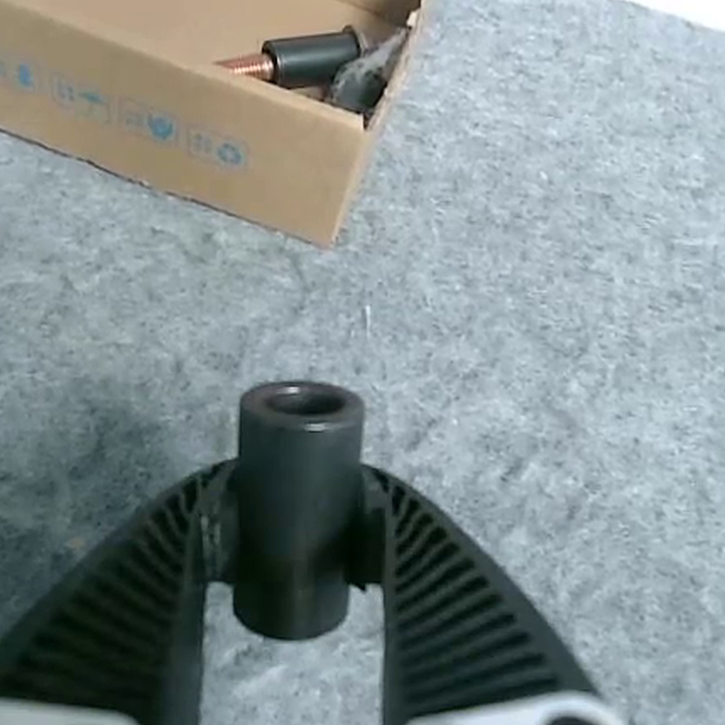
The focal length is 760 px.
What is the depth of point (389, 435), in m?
0.213
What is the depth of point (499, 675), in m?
0.083
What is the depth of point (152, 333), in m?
0.218
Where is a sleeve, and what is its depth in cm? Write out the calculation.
Position in the image: (296, 566)
Endpoints: (290, 383), (298, 639)
Size in the image = sqrt((298 - 290)^2 + (639 - 383)^2) = 256 px
Real size ≈ 4.0 cm
Depth = focal length * real size / size in the image = 760 * 4.0 / 256 = 11.9 cm
